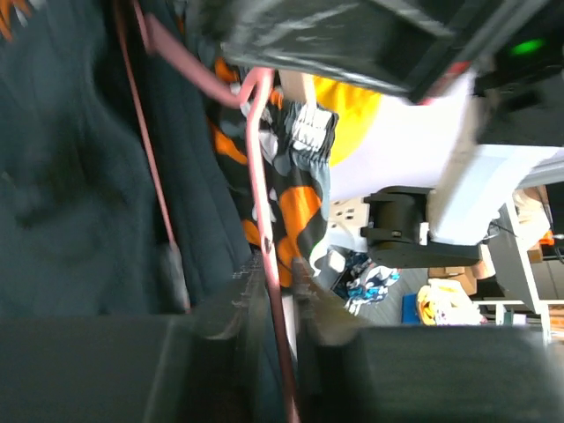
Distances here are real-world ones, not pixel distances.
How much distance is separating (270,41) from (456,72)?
0.079m

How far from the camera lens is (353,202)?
1.504ft

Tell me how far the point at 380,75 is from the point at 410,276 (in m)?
3.341

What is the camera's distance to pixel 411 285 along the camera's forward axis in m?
3.191

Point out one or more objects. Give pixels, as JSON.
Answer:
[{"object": "patterned shorts", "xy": [296, 204]}, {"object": "pink bar", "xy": [260, 176]}]

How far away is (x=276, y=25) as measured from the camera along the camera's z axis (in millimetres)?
82

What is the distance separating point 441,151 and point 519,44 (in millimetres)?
491

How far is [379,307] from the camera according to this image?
8.774 ft

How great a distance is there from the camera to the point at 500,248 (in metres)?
0.877

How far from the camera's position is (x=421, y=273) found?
338.8 centimetres

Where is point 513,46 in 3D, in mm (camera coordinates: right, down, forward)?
(137, -101, 203)

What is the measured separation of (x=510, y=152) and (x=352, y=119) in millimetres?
127

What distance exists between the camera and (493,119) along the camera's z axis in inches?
8.71

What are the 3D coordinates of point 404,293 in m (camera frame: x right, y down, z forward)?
(1.084, 0.705, 3.050)

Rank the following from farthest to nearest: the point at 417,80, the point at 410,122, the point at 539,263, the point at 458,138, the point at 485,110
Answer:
the point at 539,263 > the point at 410,122 > the point at 458,138 > the point at 485,110 > the point at 417,80

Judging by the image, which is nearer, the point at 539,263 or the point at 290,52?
the point at 290,52

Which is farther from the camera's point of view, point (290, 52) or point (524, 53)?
point (524, 53)

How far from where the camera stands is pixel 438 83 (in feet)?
0.412
